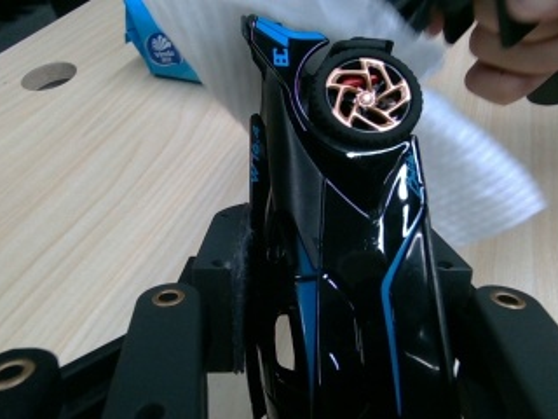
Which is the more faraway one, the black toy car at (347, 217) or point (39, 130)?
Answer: I'd go with point (39, 130).
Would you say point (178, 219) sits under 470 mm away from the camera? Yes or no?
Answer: Yes
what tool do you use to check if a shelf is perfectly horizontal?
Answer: a spirit level
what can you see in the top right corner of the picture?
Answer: that's part of a person's hand.
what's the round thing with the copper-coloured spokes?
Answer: it's a toy wheel with a black tyre.
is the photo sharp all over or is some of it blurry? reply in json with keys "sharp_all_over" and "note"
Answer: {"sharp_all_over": false, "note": "the white sheet and the hand in the background look blurry"}
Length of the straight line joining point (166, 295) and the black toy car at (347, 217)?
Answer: ~38 mm
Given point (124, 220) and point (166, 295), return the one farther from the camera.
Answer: The more distant is point (124, 220).
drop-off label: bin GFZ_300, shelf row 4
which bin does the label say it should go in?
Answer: the label says it goes in bin GFZ_300.
